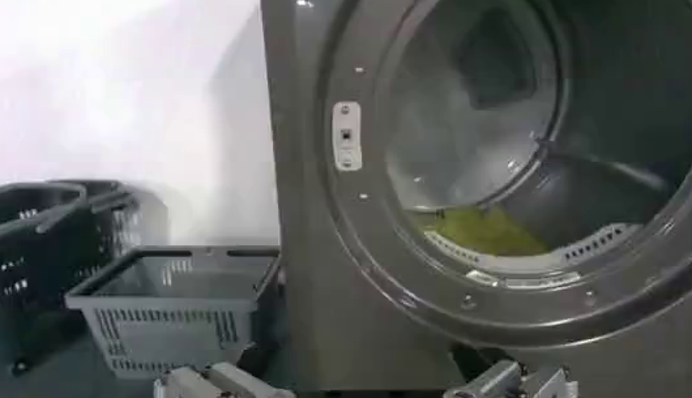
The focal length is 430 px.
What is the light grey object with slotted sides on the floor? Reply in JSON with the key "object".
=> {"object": "basket"}
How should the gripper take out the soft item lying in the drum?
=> Pinch a fold of the cloth firmly and lift it over the rim of the opening without snagging it.
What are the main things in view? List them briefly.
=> Dryer, yellow-green cloth, baskets, gripper fingers, white wall
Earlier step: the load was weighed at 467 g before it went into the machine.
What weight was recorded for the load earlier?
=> 467 g
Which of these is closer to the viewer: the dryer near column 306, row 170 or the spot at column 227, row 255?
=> The dryer near column 306, row 170
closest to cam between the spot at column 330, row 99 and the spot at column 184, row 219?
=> The spot at column 330, row 99
